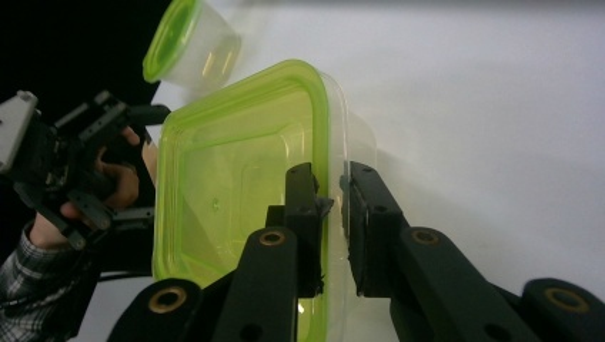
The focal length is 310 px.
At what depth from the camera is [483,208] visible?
12.0 cm

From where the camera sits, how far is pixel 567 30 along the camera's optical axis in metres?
0.116

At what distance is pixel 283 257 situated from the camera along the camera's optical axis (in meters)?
0.067

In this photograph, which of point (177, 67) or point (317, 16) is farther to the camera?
point (177, 67)

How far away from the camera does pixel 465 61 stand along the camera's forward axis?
14.1 centimetres

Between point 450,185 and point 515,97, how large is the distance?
0.141 feet

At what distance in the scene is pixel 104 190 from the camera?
0.281 m

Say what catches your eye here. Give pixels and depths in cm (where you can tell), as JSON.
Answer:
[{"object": "square green container", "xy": [244, 177]}, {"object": "round tub", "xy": [186, 43], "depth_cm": 26.7}, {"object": "white tabletop", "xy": [501, 107], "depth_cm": 12.5}]

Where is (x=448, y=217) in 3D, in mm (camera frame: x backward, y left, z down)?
(-128, -61, 19)

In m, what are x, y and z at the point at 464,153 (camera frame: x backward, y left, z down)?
(-0.131, -0.069, -0.008)

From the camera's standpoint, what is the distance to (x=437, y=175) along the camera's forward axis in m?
0.137

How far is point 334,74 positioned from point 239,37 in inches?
6.66

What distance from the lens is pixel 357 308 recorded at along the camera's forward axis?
13.4 centimetres

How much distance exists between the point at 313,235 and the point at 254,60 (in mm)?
244

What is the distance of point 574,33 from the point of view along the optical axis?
11.5 centimetres

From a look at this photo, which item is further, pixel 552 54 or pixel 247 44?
pixel 247 44

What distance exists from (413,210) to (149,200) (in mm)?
292

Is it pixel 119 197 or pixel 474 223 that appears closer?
pixel 474 223
